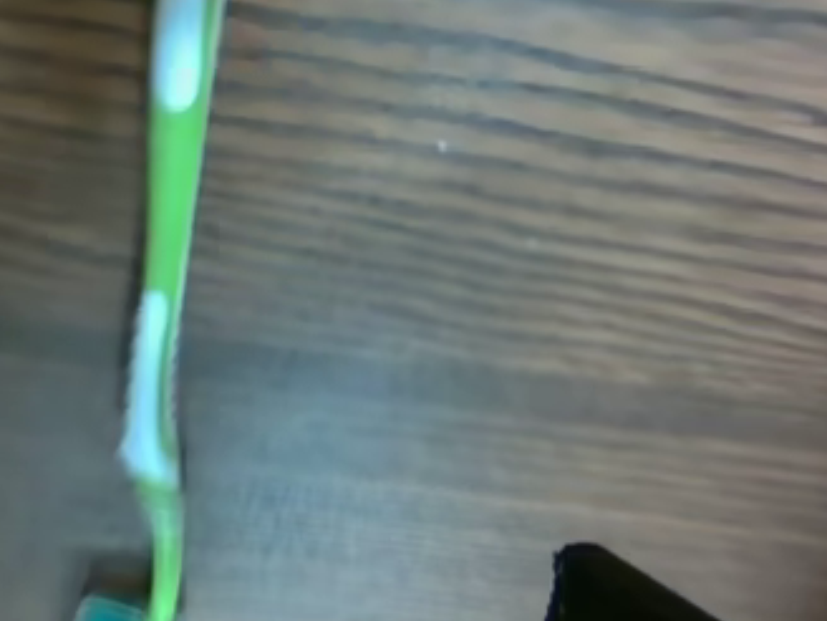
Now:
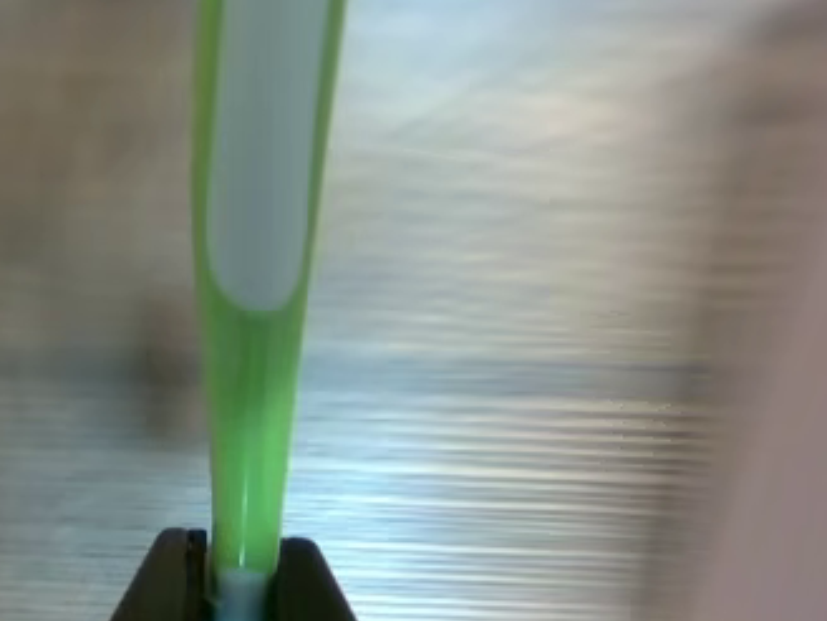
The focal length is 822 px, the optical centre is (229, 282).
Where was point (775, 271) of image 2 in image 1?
out of view
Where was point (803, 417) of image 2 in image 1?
out of view
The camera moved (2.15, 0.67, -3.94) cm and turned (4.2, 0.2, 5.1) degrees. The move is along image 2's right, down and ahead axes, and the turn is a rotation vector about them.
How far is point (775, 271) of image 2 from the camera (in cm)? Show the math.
Match in image 1: out of view, so can't triangulate
Estimated depth ≈ 18.4 cm
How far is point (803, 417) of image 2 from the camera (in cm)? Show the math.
Match in image 1: out of view, so can't triangulate
Estimated depth ≈ 19.7 cm
